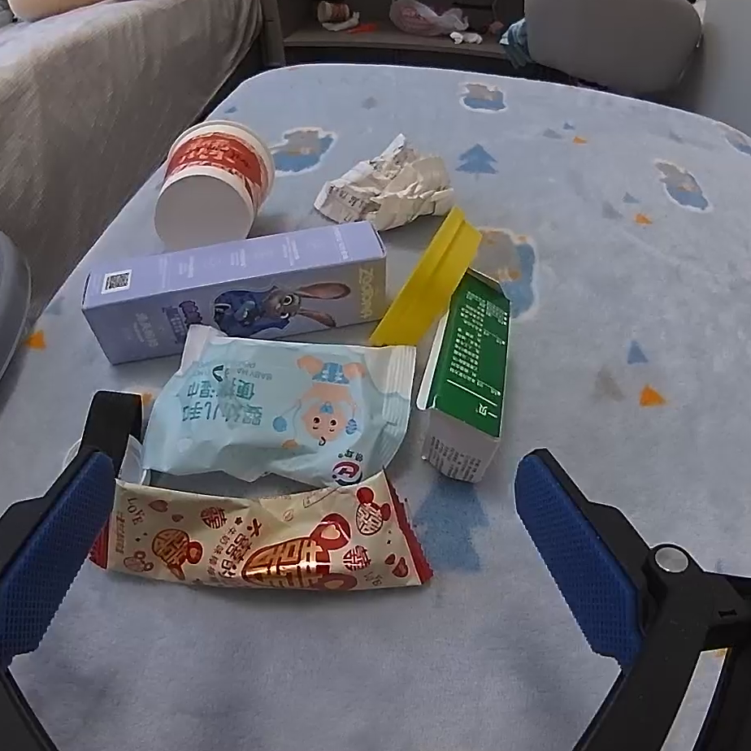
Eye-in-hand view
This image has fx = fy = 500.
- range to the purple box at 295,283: 23.5cm
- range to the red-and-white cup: 24.4cm
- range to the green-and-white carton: 17.3cm
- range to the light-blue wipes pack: 19.6cm
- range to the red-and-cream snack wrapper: 16.2cm
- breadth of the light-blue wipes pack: 5.3cm
